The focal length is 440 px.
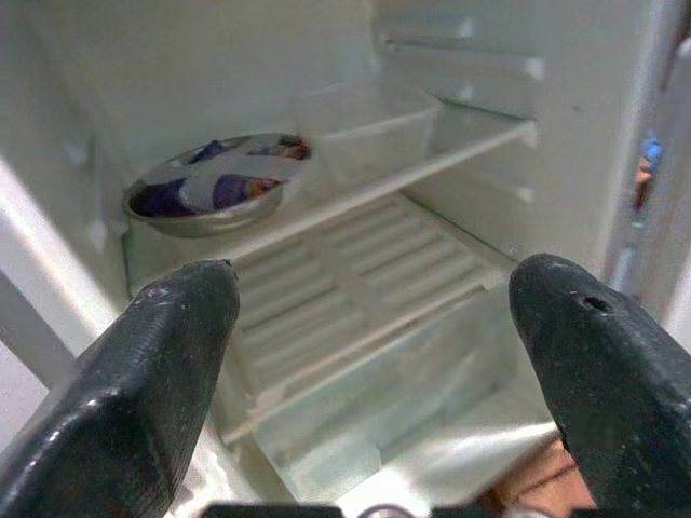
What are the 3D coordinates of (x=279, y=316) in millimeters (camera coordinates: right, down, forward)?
(-82, 66, 506)

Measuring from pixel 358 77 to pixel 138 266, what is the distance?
405mm

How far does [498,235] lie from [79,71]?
50.4cm

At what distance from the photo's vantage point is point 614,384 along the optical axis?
0.066 m

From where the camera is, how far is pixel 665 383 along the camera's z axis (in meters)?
0.059

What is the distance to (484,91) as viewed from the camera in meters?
0.464

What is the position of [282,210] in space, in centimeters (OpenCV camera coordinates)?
(-5.6, -4.1, 36.4)

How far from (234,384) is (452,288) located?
257 millimetres

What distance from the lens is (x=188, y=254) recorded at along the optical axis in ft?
1.121

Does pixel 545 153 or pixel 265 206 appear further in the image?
pixel 545 153

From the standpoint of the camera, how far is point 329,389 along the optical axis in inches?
18.32

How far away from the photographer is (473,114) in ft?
1.596

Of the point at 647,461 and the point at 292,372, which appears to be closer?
the point at 647,461

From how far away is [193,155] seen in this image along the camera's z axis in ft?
1.470

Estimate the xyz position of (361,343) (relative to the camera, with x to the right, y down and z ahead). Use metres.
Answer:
(0.011, 0.088, 0.458)

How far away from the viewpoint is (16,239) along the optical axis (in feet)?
0.630

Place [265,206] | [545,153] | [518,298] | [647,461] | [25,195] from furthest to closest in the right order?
[545,153], [265,206], [25,195], [518,298], [647,461]

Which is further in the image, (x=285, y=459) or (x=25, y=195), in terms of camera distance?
(x=285, y=459)

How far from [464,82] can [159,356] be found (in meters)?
0.492

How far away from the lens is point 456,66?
482 mm

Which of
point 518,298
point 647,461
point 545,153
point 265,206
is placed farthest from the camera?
point 545,153

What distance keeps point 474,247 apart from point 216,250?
12.93 inches

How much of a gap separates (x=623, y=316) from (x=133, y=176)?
538 millimetres
